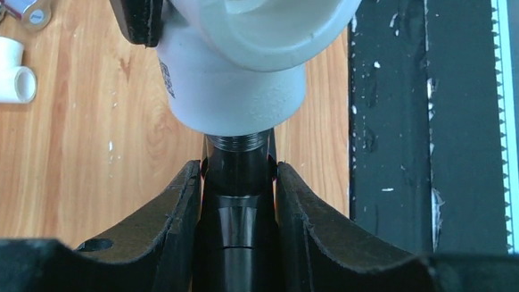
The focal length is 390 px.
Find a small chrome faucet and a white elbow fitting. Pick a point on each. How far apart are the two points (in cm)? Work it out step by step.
Small chrome faucet: pixel (27, 5), depth ≈ 34.9 cm
White elbow fitting: pixel (6, 83), depth ≈ 33.5 cm
Gap across the image ≈ 7.3 cm
Depth gap = 34.9 - 33.5 = 1.4 cm
Distance = √(gap across the image² + depth gap²) = √(7.3² + 1.4²) = 7.4 cm
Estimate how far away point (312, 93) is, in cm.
33.6
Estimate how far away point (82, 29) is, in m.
0.37
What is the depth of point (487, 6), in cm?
32.5
